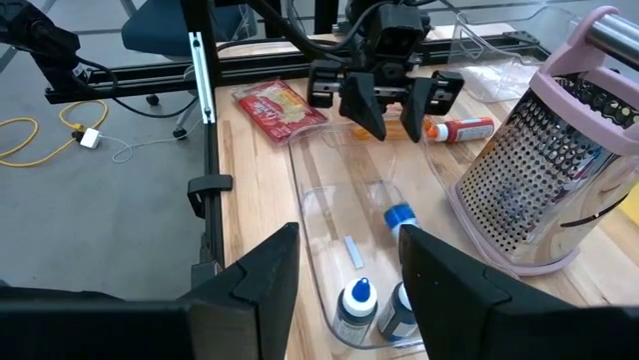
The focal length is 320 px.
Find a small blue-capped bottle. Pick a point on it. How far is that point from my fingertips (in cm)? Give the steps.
Where the fingertips would meet: pixel (351, 236), depth ≈ 10.9 cm
Small blue-capped bottle: pixel (355, 311), depth ≈ 26.3 cm
Forward = object depth − fingertip depth = 26.3 − 10.9 = 15.4 cm
Right of the fingertips ≈ 1.9 cm
Down from the fingertips ≈ 8.7 cm
Straight-line distance = √(forward² + right² + down²) = √(15.4² + 1.9² + 8.7²) = 17.8 cm
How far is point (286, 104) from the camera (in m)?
0.570
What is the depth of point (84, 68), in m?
0.583
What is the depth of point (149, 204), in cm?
151.3
